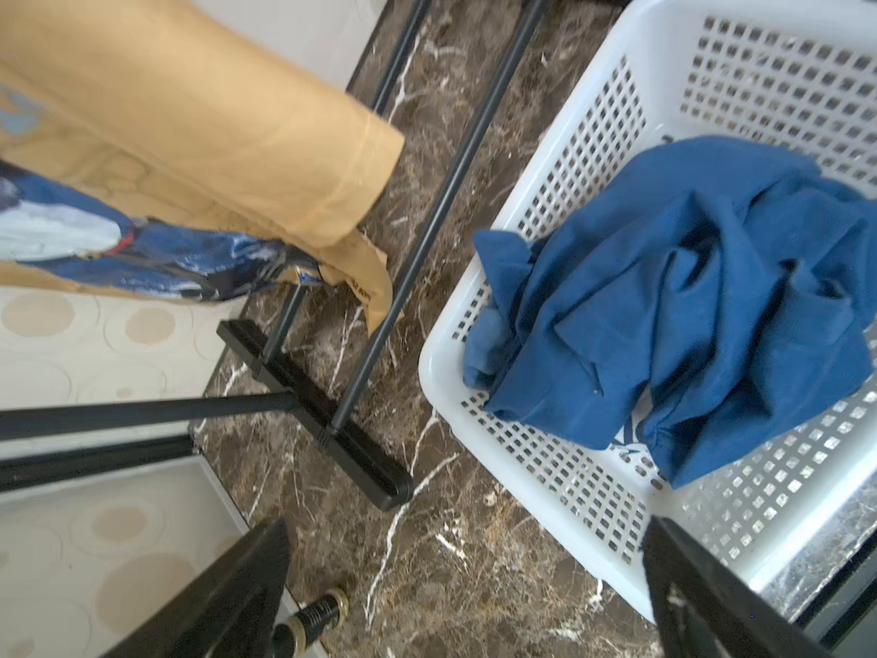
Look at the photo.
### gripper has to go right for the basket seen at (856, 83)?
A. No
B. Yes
B

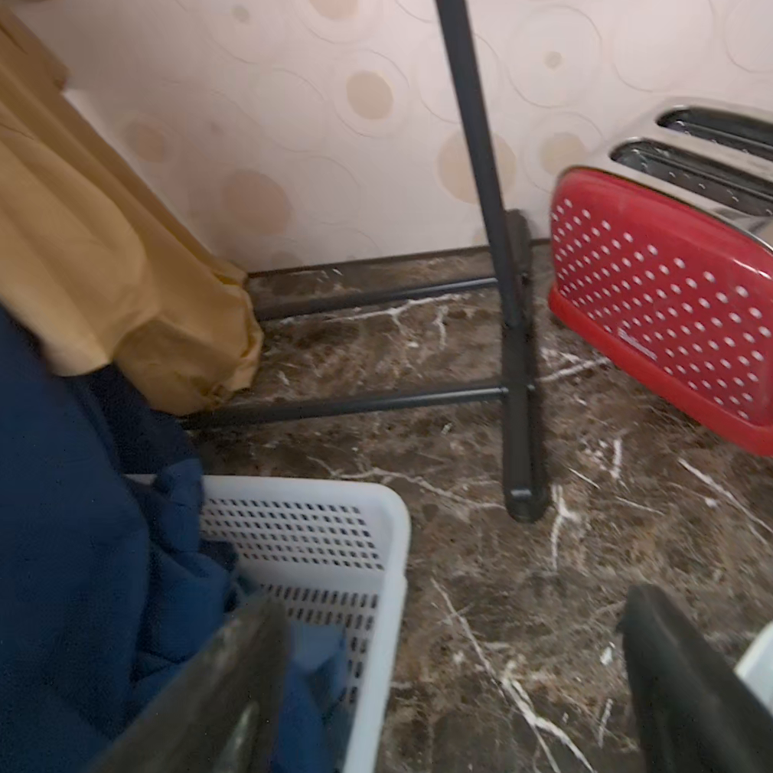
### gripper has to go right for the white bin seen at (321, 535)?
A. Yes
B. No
B

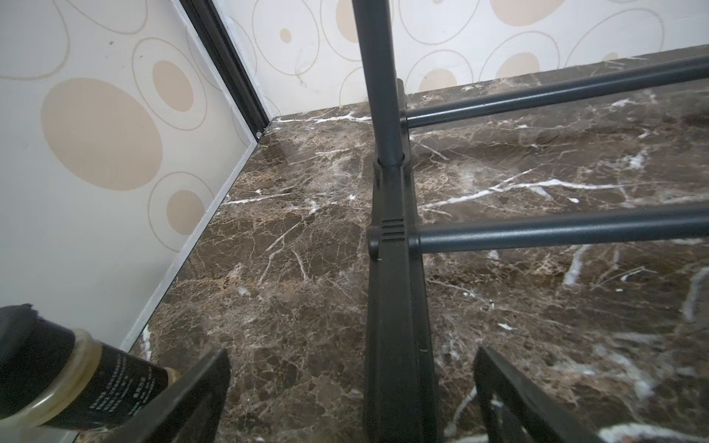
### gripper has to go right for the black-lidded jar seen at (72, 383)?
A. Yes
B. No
B

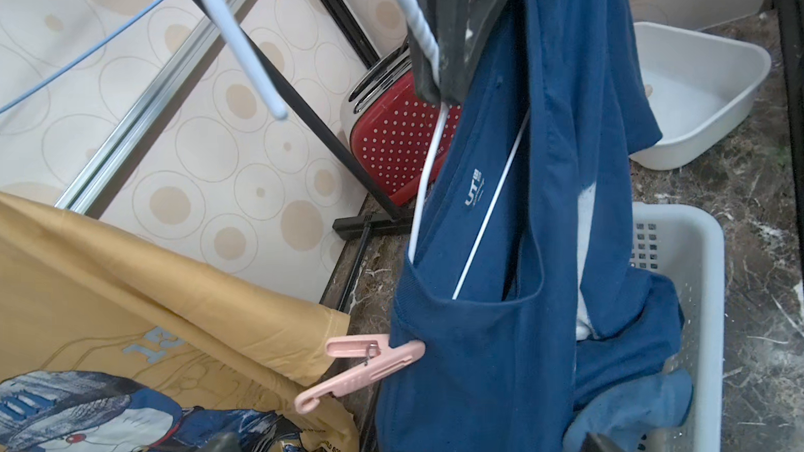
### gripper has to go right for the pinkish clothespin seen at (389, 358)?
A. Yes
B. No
B

